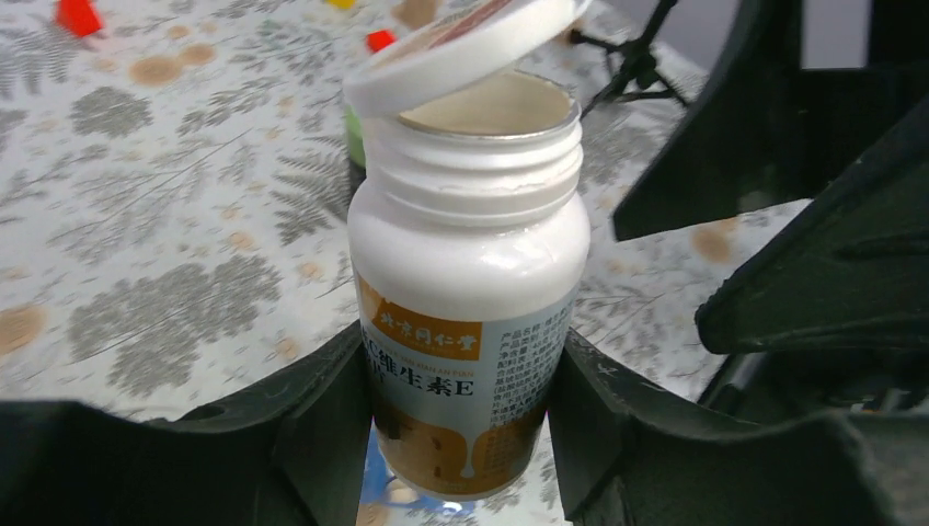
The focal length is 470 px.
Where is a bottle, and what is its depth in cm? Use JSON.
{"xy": [469, 225], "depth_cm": 7.5}
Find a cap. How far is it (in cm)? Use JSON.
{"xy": [476, 41], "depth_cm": 6.3}
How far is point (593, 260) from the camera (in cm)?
40.2
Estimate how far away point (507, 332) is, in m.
0.087
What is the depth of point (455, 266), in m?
0.078
